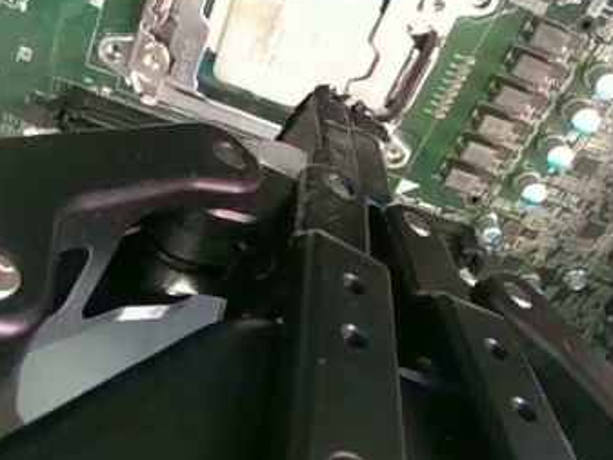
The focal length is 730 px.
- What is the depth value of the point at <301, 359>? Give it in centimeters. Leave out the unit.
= 7.6
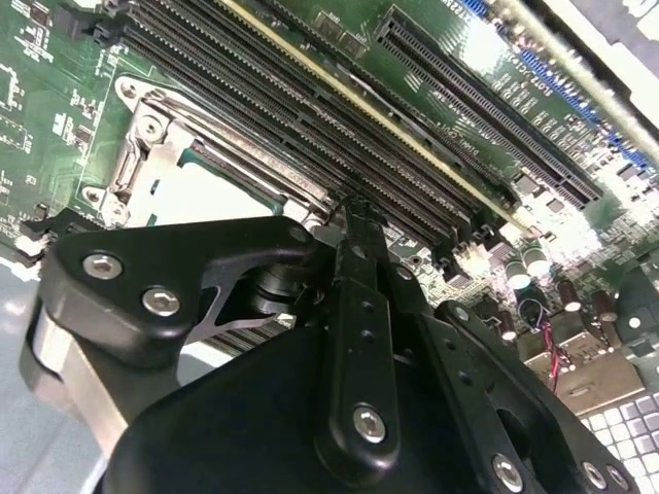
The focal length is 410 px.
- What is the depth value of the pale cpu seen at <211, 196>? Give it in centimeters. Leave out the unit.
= 15.5
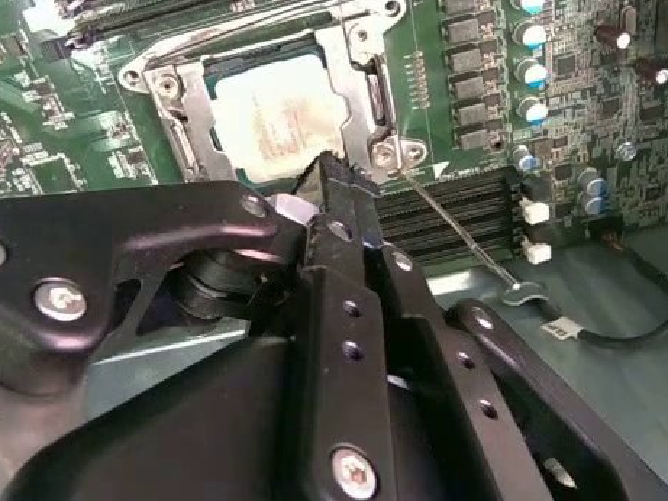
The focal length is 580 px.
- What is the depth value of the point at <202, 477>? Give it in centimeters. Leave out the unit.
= 6.1
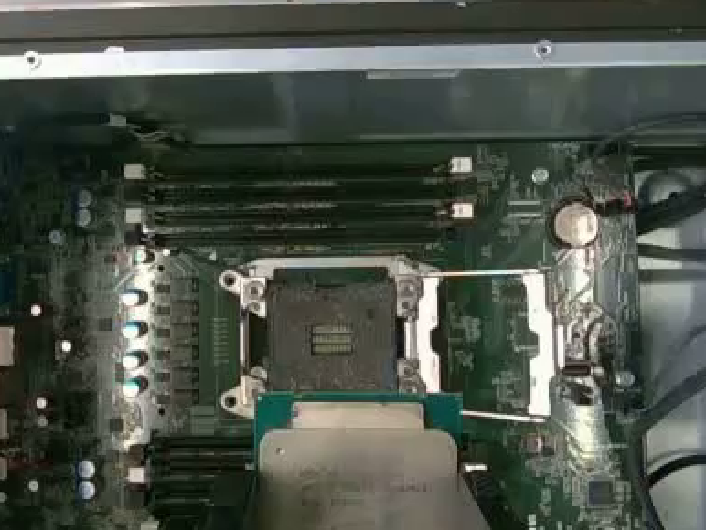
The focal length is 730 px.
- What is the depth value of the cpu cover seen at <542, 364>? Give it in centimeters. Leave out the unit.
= 29.5
